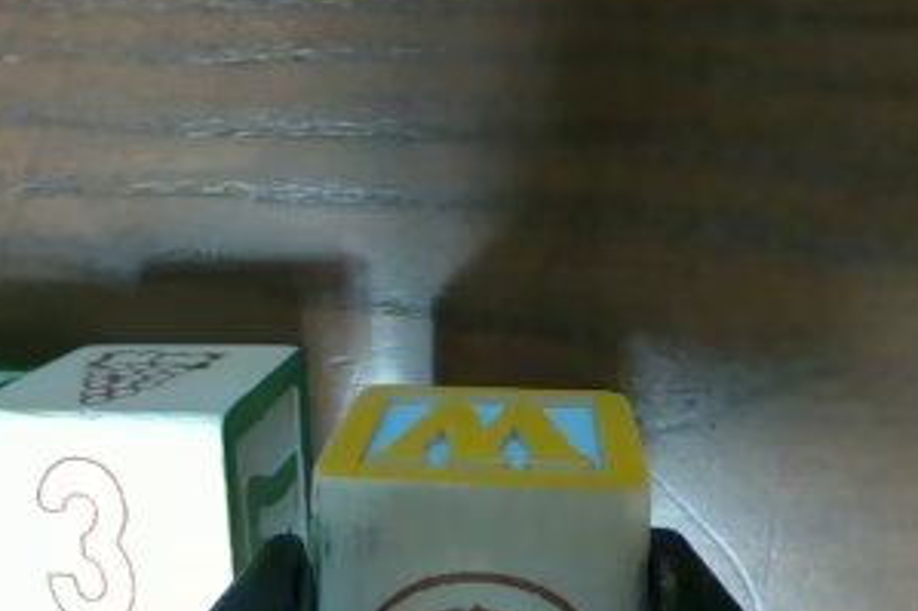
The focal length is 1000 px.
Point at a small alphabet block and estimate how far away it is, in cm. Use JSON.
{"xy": [480, 480], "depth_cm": 8.6}
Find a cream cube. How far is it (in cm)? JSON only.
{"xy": [133, 455], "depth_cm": 10.3}
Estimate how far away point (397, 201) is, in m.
0.126
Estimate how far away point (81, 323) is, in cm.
13.5
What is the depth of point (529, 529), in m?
0.085
